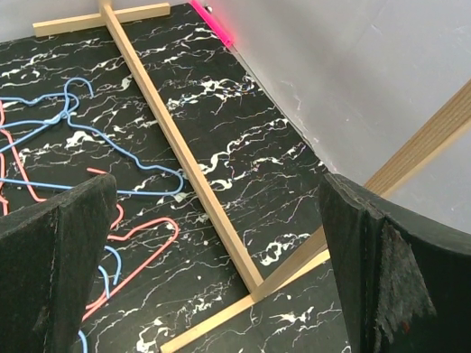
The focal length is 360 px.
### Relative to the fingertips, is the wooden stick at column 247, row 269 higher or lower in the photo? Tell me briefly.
In the photo, the wooden stick at column 247, row 269 appears lower than the fingertips.

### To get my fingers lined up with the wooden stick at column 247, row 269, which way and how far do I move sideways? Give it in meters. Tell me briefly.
0.023 metres to the right, roughly.

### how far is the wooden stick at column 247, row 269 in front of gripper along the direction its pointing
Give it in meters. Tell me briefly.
Approx. 0.078 metres.

